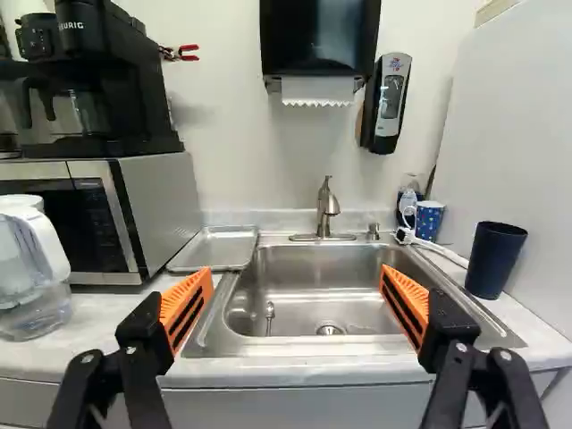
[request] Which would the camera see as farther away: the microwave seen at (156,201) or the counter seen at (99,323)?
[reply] microwave
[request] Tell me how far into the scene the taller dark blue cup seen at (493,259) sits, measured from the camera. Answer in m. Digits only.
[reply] 0.459
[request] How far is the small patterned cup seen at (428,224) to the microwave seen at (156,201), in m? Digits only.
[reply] 0.855
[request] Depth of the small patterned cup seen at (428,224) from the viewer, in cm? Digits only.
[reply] 74.5
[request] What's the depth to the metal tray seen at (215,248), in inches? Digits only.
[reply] 30.1
